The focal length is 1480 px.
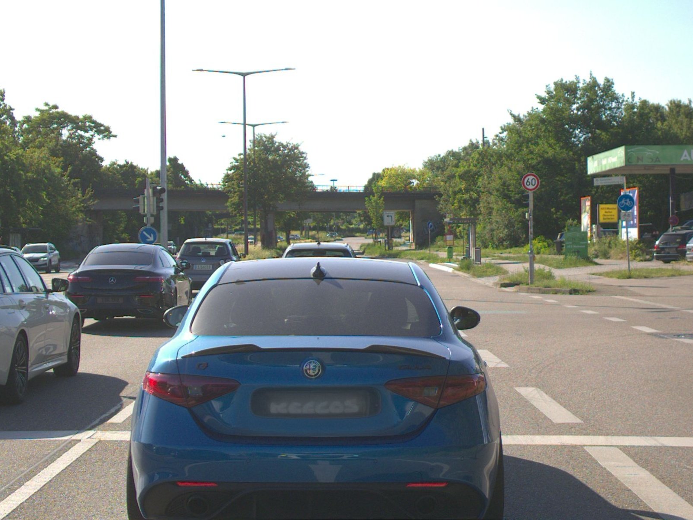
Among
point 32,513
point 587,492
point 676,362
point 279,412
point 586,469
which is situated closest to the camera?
point 279,412

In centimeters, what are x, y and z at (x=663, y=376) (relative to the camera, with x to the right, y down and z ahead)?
(356, 130, 1661)

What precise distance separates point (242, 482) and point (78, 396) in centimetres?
812

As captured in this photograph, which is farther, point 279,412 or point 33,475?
point 33,475

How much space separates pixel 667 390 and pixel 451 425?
29.8 ft

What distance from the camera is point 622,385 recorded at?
51.4 feet

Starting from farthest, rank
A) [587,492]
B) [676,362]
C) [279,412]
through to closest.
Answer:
[676,362] > [587,492] > [279,412]

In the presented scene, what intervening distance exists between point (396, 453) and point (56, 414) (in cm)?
682

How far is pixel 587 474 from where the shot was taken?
31.8 ft

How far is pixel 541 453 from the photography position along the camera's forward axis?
10697 mm

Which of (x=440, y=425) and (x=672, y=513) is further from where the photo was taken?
(x=672, y=513)

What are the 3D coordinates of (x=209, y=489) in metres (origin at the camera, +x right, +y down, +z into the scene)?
(-0.59, 0.98, 6.40)

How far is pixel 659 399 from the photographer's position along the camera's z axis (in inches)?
562

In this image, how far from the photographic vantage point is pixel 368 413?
6.53 m

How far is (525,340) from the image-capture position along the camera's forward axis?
22334 millimetres

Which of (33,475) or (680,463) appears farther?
(680,463)

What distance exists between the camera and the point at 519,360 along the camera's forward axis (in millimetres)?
18771

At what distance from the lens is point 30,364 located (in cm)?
1358

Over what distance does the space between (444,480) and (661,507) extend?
8.24ft

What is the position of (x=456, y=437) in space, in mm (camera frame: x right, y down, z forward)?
(483, 774, 6513)

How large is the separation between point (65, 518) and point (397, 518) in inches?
97.3

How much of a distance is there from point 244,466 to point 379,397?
65 centimetres

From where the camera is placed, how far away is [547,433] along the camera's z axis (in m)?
11.7
